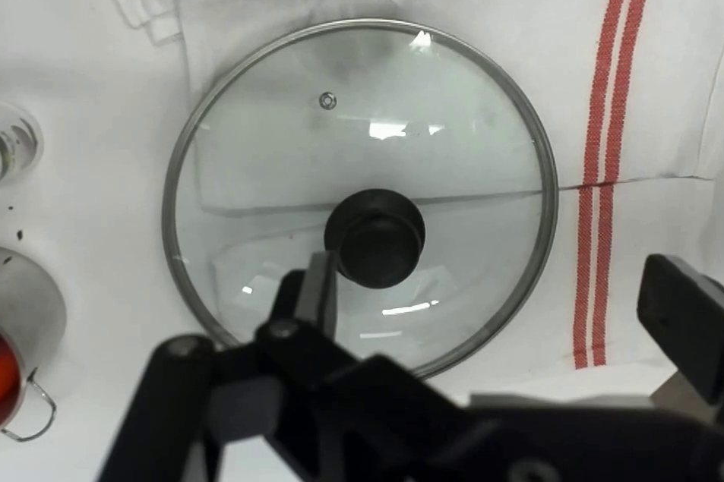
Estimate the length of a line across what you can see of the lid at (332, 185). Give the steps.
True size: about 24.6 cm
Edge pixels: (172, 160), (554, 221)
Size in pixels = sqrt((554 - 172)^2 + (221 - 160)^2) = 387 px
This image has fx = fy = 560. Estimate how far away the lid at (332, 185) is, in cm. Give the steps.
Distance from the camera = focal length * true size / size in pixels = 560 * 24.6 / 387 = 35.6 cm
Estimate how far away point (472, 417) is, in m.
0.09
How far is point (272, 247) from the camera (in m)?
0.36
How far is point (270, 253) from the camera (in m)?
0.36
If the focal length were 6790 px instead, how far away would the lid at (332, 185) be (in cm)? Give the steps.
Distance from the camera = focal length * true size / size in pixels = 6790 * 24.6 / 387 = 431.6 cm
